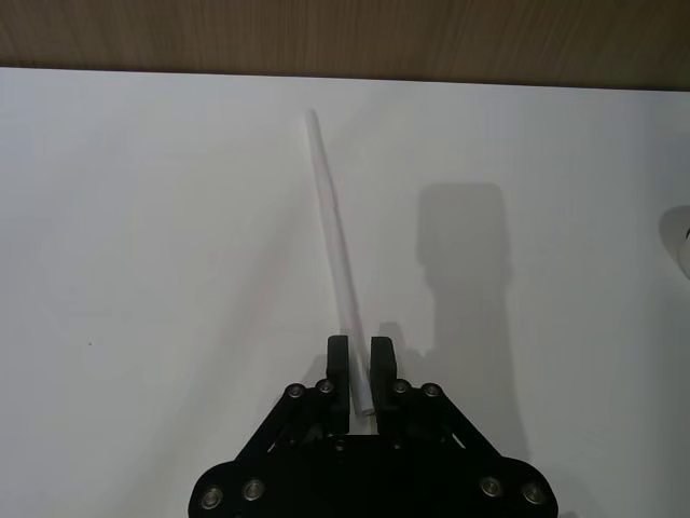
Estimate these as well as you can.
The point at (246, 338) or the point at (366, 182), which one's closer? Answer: The point at (246, 338)
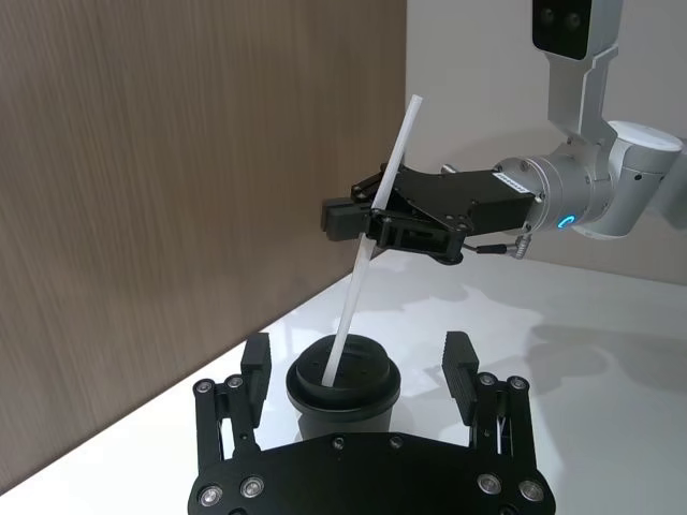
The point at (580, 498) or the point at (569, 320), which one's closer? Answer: The point at (580, 498)
